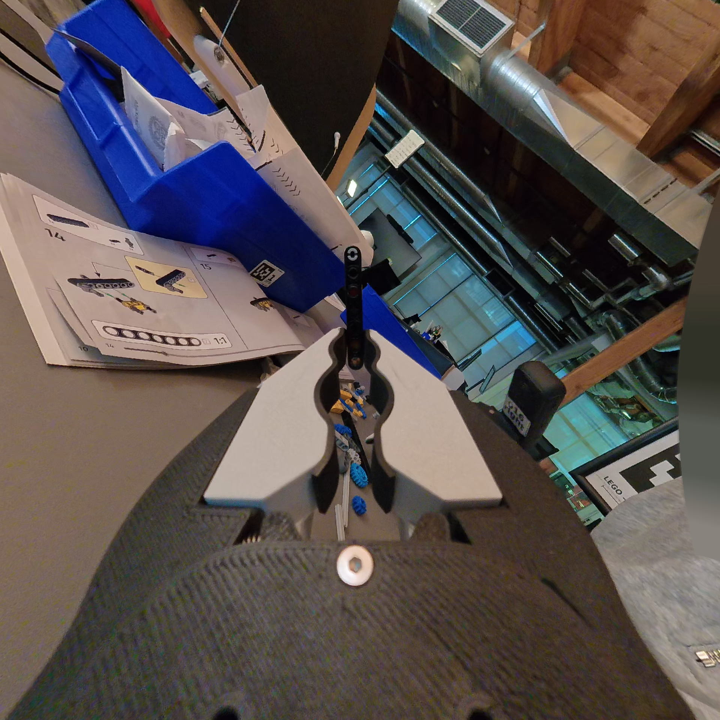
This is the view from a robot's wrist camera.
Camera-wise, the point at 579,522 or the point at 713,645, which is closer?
point at 579,522

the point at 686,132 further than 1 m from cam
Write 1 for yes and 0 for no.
1

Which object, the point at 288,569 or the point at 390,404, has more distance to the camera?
point at 390,404

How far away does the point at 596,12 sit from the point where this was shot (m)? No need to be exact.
2.40

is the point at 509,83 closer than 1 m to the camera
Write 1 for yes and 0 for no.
0

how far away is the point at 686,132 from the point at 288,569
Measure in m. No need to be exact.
3.92

